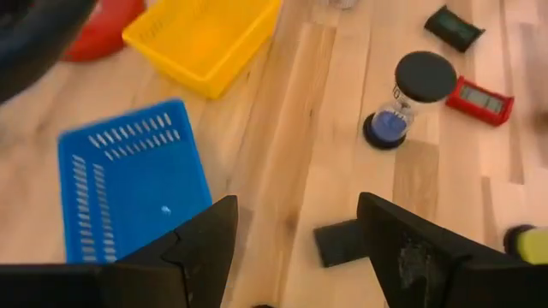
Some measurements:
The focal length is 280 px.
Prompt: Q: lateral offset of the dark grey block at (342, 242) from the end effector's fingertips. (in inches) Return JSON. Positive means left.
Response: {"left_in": -1.9}

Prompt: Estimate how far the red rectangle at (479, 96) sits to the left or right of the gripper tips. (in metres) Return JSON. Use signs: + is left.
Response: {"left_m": -0.223}

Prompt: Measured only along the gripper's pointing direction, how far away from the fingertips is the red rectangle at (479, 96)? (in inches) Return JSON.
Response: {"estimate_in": 8.8}

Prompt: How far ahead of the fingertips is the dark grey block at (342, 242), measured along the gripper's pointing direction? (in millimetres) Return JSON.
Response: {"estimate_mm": 110}

